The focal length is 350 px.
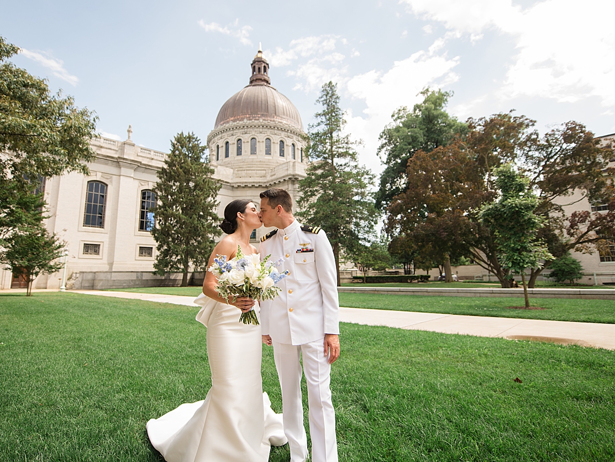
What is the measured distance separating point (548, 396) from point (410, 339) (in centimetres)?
307

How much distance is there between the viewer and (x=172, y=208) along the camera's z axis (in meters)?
30.4

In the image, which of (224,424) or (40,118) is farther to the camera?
(40,118)

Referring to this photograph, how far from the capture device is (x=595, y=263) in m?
28.5

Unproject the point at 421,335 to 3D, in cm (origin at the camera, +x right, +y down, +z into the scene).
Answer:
(227, 208, 728)

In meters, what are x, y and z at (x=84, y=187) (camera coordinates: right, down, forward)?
(-20.05, -3.97, 30.08)

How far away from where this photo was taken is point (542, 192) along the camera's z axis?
20748 millimetres

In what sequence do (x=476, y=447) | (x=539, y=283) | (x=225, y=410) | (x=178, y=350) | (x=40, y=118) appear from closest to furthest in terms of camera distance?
(x=225, y=410)
(x=476, y=447)
(x=178, y=350)
(x=40, y=118)
(x=539, y=283)

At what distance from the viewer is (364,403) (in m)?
3.66

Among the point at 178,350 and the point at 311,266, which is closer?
the point at 311,266

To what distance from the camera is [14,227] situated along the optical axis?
1388 centimetres

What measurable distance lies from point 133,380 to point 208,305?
2.52m

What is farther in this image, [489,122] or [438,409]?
[489,122]

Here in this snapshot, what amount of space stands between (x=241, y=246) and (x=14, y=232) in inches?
652

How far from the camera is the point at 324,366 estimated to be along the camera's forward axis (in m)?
2.50

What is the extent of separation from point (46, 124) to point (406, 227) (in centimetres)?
1949

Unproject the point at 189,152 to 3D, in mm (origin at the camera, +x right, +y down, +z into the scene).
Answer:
(-10964, -7312, 31440)

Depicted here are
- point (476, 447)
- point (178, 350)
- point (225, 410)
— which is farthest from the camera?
point (178, 350)

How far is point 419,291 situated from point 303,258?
1780cm

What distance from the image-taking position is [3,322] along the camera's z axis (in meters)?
8.41

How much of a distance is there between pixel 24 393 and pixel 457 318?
969 cm

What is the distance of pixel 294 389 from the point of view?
8.58 ft

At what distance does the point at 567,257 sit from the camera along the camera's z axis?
88.4ft
